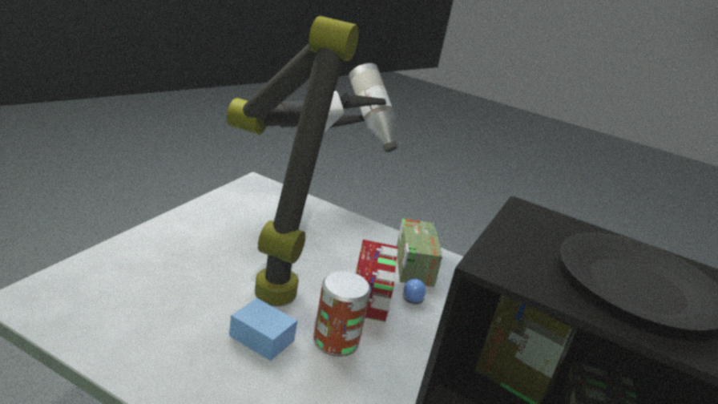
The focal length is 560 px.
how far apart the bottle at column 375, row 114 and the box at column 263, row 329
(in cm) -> 57.3 centimetres.
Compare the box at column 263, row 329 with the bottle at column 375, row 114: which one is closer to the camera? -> The box.
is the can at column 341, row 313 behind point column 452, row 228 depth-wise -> No.
